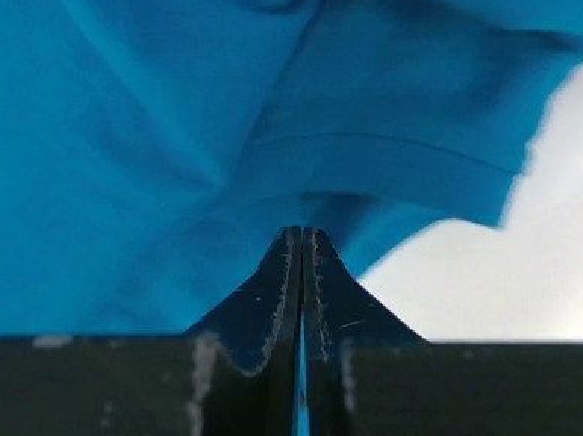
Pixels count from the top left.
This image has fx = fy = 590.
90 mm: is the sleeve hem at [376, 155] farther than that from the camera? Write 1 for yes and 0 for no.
1
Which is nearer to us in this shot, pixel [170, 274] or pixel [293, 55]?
Pixel [293, 55] is the nearer one.
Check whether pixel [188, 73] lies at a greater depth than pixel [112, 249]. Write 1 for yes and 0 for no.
0
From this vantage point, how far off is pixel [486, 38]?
The camera is 144 mm from pixel [486, 38].
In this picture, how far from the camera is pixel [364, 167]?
153 mm.
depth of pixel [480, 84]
About 149 mm from the camera.
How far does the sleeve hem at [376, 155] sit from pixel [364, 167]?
~4 mm
